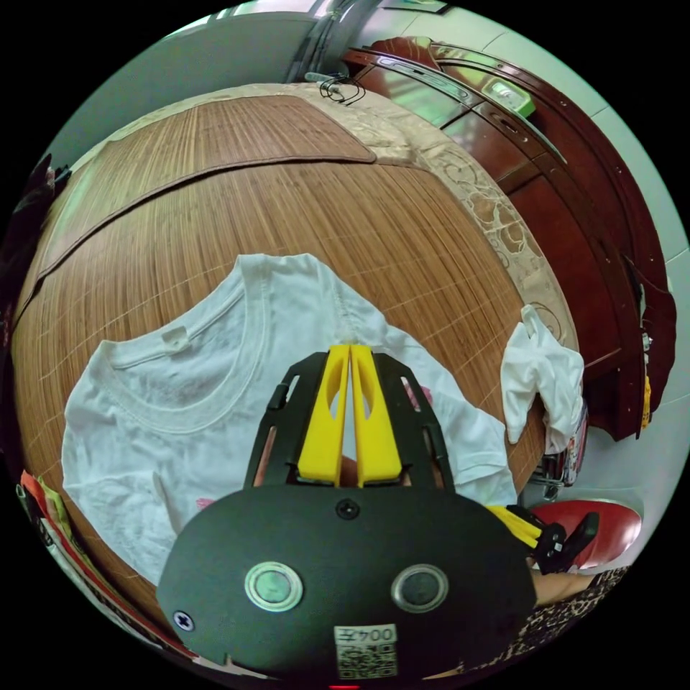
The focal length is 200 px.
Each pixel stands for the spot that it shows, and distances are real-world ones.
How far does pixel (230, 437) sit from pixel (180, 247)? It's about 25.4 cm.
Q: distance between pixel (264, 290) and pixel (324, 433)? Just about 20.0 cm.
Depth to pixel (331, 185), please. Maybe 30.2 cm.
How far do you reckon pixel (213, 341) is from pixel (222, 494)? 16.8 cm or so.
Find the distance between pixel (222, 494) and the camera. The camera is 15.9 cm from pixel (222, 494).
